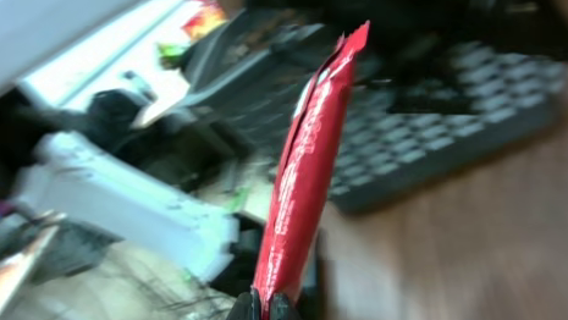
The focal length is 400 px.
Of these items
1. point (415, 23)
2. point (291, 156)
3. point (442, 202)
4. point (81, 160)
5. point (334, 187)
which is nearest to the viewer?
point (291, 156)

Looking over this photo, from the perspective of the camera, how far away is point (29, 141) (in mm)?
325

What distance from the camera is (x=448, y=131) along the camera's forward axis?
469 millimetres

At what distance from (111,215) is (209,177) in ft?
7.950

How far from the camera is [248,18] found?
23.31 inches

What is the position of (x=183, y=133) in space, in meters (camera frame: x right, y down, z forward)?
(-0.675, -0.176, 2.640)

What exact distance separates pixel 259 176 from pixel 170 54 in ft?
2.955

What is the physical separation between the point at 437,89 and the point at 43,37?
0.965 ft

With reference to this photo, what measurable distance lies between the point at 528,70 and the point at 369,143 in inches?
6.99

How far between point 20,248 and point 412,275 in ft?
4.481

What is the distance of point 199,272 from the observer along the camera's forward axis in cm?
37.5

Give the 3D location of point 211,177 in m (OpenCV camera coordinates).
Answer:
(-0.499, 0.123, 2.716)

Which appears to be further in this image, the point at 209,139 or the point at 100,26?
the point at 209,139

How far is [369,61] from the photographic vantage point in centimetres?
28.4

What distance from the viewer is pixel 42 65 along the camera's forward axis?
268mm

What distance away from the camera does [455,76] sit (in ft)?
1.083

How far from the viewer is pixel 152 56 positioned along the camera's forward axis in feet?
7.842

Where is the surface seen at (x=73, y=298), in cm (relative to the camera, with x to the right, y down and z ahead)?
(-101.5, 67.0, 184.7)

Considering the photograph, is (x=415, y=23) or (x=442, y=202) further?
(x=442, y=202)

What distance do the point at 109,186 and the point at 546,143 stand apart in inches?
18.70

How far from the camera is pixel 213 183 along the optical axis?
2.641m

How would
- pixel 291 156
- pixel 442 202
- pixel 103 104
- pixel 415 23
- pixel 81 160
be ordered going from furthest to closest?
pixel 103 104 > pixel 442 202 > pixel 81 160 > pixel 415 23 > pixel 291 156

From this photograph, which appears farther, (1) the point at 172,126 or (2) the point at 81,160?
(1) the point at 172,126
